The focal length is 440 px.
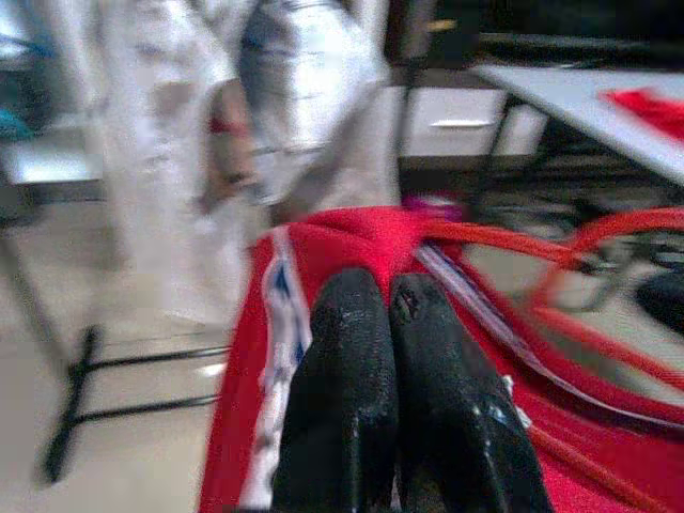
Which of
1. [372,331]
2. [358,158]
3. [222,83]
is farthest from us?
[358,158]

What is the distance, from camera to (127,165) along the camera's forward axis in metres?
0.674

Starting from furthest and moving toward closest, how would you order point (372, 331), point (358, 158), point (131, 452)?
point (131, 452) > point (358, 158) > point (372, 331)

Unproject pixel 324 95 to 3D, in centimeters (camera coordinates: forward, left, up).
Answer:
(54.0, 2.7, 20.2)

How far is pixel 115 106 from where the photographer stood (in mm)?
618

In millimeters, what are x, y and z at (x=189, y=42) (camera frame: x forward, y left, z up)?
(495, 180, 248)

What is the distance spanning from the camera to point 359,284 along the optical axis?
7.7cm

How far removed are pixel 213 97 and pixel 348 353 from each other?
50.6 cm

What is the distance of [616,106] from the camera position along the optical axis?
65.7cm

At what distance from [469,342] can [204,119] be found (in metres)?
0.521

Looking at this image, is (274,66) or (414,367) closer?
(414,367)

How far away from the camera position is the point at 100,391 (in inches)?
35.12

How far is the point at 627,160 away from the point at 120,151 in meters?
0.710

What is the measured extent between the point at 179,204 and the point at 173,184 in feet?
0.100

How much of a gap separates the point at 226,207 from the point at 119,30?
264 mm

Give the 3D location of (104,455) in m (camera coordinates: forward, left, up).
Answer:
(0.808, 0.454, -0.373)

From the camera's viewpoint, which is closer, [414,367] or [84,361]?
[414,367]

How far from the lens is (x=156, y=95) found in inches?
22.33

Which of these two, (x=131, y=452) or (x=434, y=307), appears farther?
(x=131, y=452)

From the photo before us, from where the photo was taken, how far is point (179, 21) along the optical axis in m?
0.495

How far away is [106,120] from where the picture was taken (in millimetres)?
645

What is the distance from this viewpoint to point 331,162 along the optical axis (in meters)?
0.641

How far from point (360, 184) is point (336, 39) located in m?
0.197
